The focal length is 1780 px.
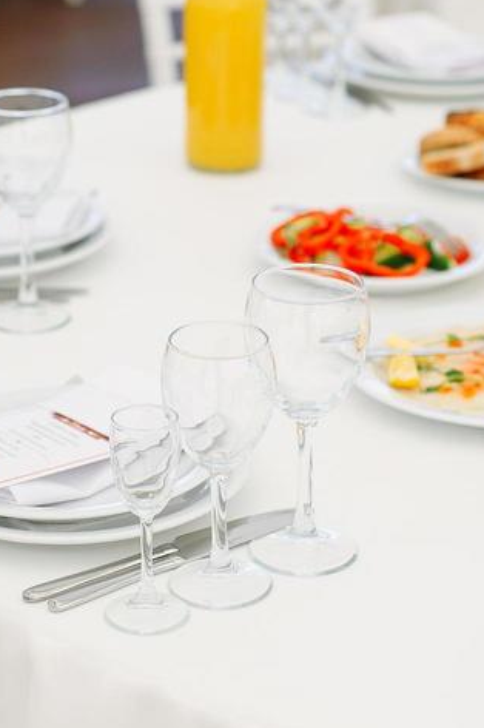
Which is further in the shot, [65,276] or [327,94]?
[327,94]

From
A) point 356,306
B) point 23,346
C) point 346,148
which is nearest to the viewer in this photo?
point 356,306

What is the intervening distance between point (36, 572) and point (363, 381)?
0.39m

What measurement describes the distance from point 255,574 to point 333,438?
229mm

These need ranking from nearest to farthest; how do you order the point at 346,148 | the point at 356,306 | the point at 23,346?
the point at 356,306, the point at 23,346, the point at 346,148

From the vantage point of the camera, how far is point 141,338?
1665 mm

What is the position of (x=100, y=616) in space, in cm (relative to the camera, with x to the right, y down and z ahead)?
(-10, 17, 124)

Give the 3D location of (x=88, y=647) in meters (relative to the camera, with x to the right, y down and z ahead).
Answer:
(-0.10, 0.19, 1.20)

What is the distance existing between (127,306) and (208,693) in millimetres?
649

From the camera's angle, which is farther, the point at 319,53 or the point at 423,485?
the point at 319,53

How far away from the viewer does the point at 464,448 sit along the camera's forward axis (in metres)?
1.48

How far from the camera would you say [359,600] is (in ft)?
4.14

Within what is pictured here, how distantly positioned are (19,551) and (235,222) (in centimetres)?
71

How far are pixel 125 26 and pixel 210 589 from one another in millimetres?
5090

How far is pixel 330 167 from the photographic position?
2127mm

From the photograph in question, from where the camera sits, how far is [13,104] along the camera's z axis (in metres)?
1.84

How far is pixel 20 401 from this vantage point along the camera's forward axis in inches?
59.1

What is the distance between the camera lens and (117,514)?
1.33m

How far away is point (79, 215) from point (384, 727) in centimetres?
89

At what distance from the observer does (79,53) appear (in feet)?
19.1

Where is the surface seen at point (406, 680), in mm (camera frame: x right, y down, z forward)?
(106, 204, 1170)

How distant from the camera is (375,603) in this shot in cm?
126

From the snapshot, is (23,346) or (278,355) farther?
(23,346)
